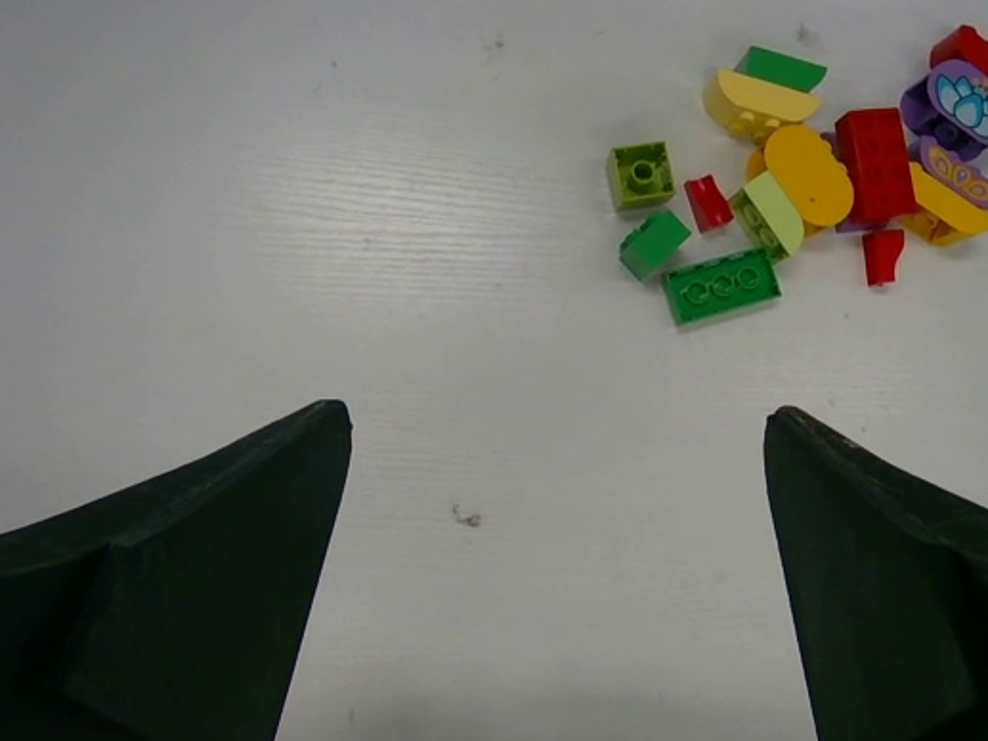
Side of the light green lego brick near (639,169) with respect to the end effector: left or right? right
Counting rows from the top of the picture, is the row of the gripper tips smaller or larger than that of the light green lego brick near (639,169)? larger
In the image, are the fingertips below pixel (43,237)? yes
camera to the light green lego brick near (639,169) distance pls approx. 16.6in
